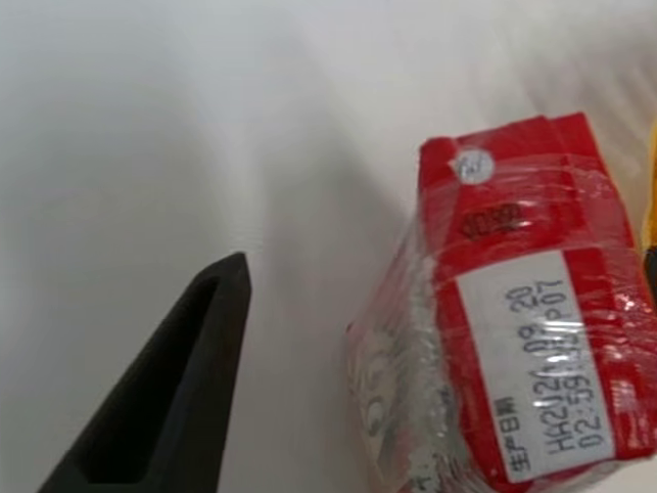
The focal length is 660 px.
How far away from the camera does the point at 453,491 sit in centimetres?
8.6

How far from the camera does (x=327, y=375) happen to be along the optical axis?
0.161m

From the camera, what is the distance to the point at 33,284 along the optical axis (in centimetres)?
16.6

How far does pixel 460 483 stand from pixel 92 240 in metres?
0.122

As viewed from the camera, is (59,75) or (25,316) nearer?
(25,316)

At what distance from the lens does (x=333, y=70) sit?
203 mm

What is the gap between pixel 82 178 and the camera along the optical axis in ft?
0.590

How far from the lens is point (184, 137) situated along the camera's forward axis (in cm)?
18.8

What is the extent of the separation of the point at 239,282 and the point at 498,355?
1.96 inches

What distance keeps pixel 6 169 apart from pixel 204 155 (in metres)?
0.049

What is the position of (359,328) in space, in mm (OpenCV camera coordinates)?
(7, 19, 151)

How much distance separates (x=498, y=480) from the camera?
7.3 cm

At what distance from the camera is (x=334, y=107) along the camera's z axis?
0.197 metres

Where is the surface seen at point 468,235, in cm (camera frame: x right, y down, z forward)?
(1.9, -0.1, 8.6)

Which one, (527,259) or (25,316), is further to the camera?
(25,316)

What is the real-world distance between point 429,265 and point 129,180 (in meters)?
0.116

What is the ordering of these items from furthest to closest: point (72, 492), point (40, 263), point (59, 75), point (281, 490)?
point (59, 75) → point (40, 263) → point (281, 490) → point (72, 492)
